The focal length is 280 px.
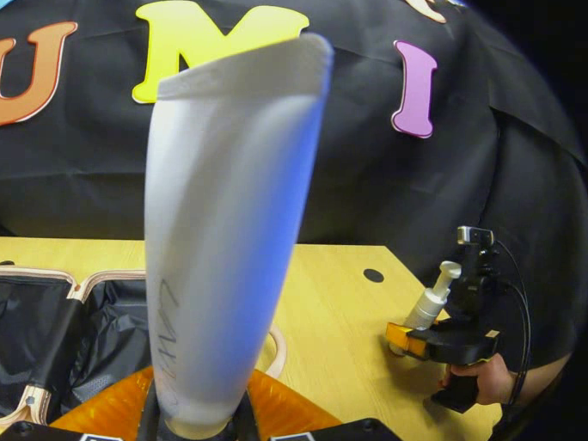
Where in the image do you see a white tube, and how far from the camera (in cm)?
(224, 230), 5.3 cm

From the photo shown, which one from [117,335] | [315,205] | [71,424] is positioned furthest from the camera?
[315,205]

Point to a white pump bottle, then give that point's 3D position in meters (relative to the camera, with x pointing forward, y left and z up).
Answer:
(427, 308), at (0.360, -0.214, -0.135)

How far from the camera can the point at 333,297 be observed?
0.512 meters

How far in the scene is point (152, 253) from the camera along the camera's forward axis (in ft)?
0.201

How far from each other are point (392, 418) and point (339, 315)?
0.237m

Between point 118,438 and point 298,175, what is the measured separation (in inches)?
3.87

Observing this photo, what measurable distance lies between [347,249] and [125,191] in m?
0.551

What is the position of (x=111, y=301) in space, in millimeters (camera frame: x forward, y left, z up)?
(317, 263, -135)

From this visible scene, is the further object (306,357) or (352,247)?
(352,247)

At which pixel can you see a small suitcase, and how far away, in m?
(14, 342), 0.167 m

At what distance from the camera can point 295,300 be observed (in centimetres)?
48.0

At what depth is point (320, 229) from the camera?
0.661m

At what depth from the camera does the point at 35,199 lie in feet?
1.268

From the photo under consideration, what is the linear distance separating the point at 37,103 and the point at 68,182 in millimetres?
211

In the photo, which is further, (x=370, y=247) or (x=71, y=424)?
(x=370, y=247)

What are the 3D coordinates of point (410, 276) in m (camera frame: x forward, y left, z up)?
(0.655, -0.314, -0.148)

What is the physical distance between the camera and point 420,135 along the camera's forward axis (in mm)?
593

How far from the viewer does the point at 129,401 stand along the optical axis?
73mm

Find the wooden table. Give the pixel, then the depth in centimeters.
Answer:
[333,342], 40.0 centimeters

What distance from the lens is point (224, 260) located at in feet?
0.179
